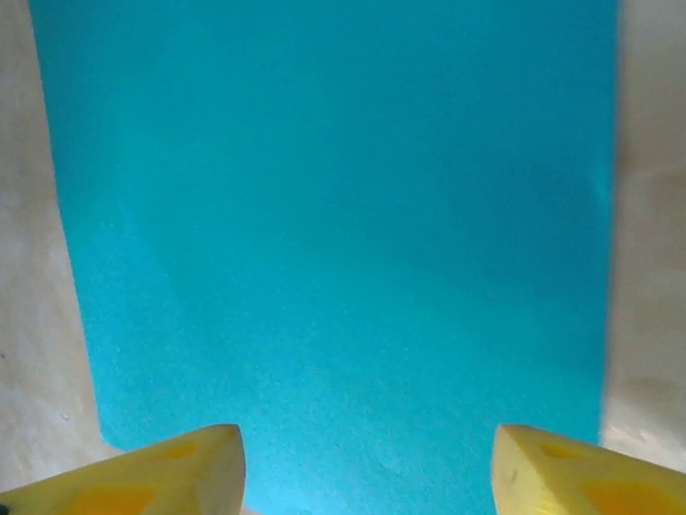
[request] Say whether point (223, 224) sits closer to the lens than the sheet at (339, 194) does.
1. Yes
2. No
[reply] 2. No
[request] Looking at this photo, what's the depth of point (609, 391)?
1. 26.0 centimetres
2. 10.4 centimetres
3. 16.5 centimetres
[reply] 2. 10.4 centimetres
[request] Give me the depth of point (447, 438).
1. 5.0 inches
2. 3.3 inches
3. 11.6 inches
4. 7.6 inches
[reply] 1. 5.0 inches
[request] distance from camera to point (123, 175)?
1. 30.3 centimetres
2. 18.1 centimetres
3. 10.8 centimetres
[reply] 2. 18.1 centimetres
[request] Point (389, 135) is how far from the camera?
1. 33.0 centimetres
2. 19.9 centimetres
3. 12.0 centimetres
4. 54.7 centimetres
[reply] 3. 12.0 centimetres
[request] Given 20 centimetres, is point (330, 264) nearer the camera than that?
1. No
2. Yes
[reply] 2. Yes
